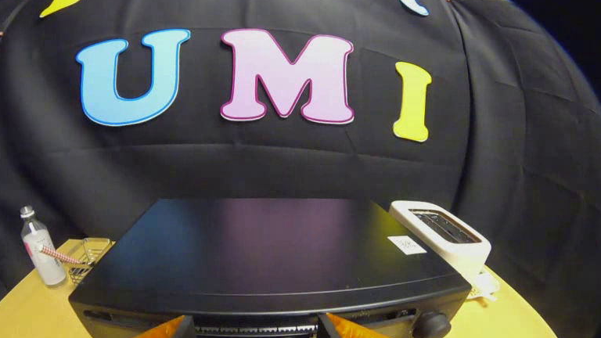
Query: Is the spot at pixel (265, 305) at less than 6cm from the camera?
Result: No
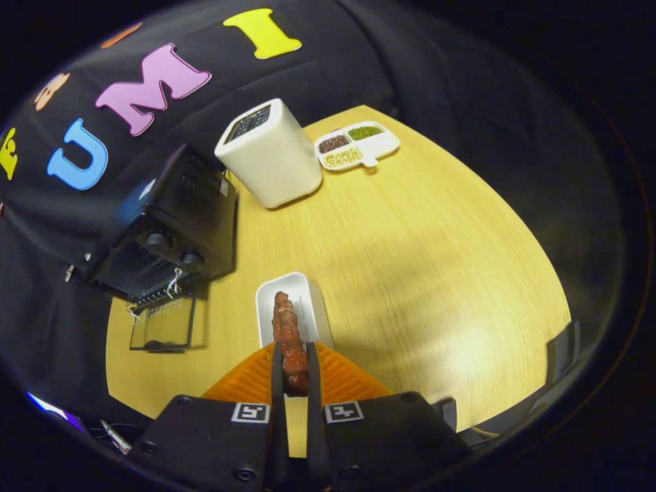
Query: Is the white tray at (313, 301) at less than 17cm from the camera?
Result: No
